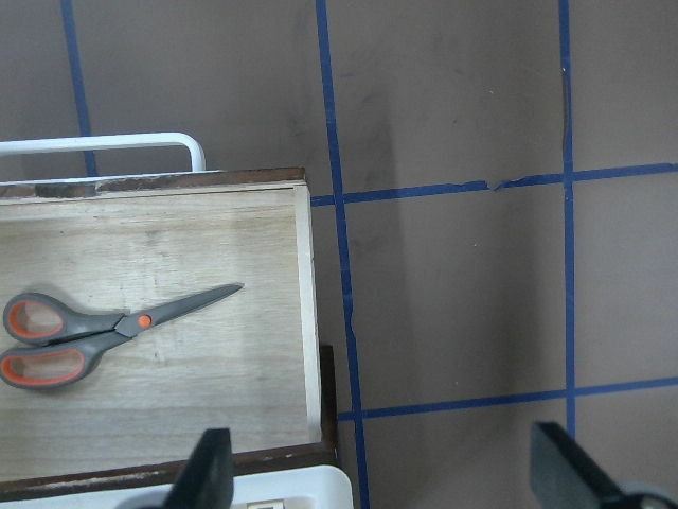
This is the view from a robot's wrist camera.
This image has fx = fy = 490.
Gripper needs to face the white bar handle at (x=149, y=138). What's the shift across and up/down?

Left by 153mm, then up by 125mm

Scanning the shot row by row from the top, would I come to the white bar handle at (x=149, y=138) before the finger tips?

Yes

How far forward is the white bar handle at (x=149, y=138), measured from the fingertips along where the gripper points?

211mm

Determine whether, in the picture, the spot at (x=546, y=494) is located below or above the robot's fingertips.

Below

